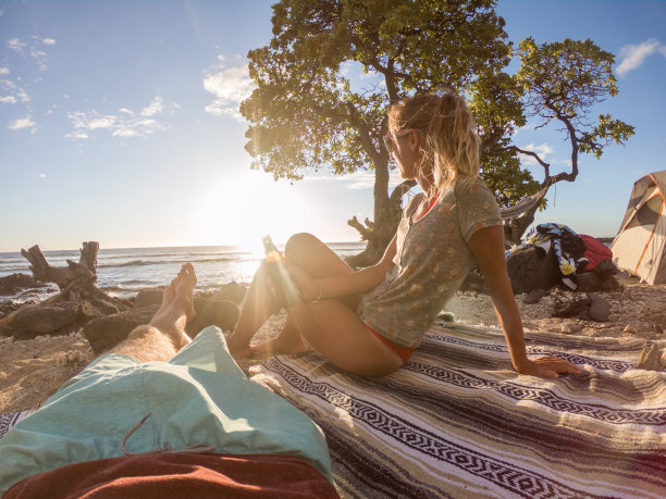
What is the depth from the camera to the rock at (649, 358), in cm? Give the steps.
Edges: (650, 341), (650, 370)
True size across the view ≈ 16.1 cm
Size in pixels = 370 - 341 = 29 px
Focal length ≈ 360 px
Distance from the camera = focal length * true size / size in pixels = 360 * 16.1 / 29 = 199.9 cm
